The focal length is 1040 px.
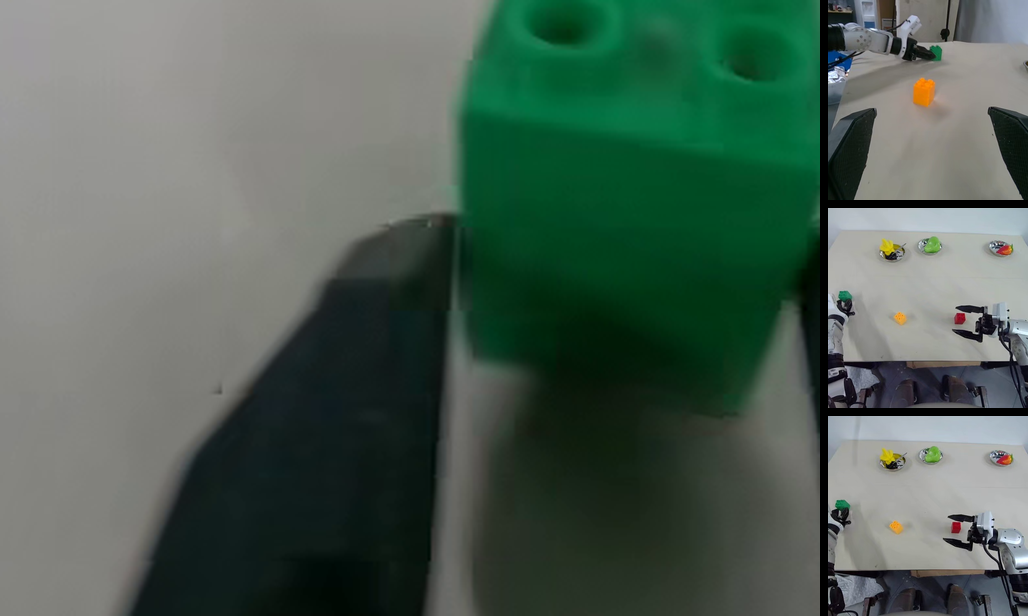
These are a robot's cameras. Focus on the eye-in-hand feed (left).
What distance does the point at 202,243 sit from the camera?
0.403 feet

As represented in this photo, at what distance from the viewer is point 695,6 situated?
3.58 inches

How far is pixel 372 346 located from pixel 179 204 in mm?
61

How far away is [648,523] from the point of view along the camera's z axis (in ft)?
0.312

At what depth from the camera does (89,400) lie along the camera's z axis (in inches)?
4.44

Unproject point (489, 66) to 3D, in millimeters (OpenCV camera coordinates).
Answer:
(7, -22, 90)

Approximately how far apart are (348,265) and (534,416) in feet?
0.091

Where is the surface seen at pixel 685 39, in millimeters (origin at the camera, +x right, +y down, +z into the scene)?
(25, -24, 89)

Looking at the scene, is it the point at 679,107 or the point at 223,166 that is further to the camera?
the point at 223,166

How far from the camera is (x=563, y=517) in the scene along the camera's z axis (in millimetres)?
97

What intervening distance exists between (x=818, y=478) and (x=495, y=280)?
0.035m

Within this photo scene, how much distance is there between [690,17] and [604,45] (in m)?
0.011

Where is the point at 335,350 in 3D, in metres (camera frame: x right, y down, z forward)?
(-0.005, 0.003, 0.075)

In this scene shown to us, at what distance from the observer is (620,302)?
9.9 centimetres

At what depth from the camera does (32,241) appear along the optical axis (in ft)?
0.424

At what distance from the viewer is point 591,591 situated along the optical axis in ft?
0.307

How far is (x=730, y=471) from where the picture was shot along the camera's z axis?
3.77 inches
